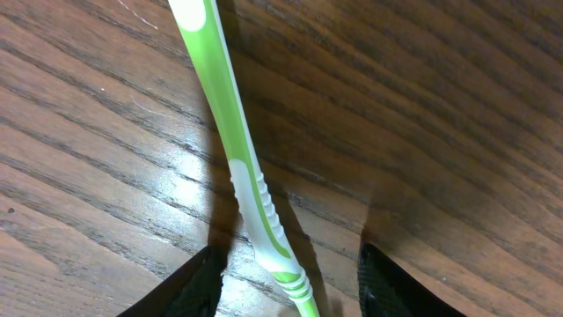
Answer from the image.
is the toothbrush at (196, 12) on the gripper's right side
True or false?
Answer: False
